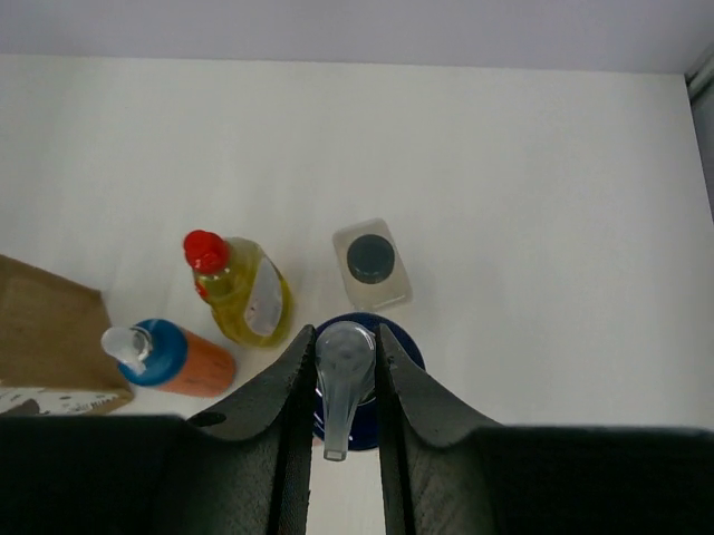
How far does the camera sit from pixel (480,77)? Say it as you would aloud.
Answer: fifty-nine centimetres
Tell me the depth offset from pixel (39,321) to pixel (353,133). Say it as you would aloud.
Answer: sixteen centimetres
Is pixel (199,16) nearer the camera than pixel (686,309) is? True or false?
Answer: false
Okay, pixel (497,322) versus pixel (187,67): which one's closer to the camera?
Answer: pixel (497,322)
